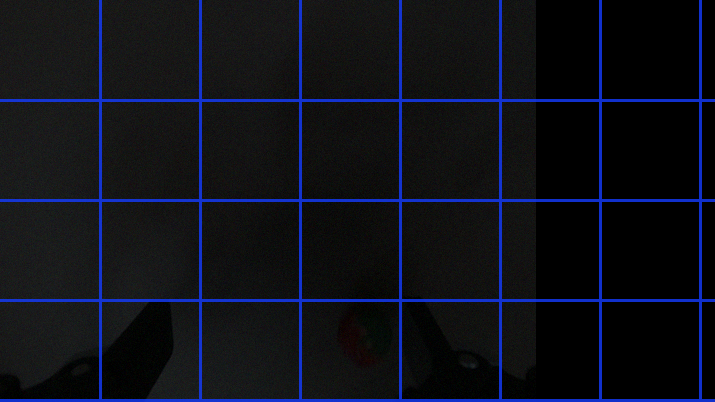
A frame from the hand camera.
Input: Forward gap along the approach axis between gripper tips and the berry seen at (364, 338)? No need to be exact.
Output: Roughly 4 centimetres
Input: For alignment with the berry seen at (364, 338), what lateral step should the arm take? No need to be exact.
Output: Right: 4 centimetres
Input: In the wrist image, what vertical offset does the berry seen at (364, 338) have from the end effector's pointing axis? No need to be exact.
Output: Down: 4 centimetres
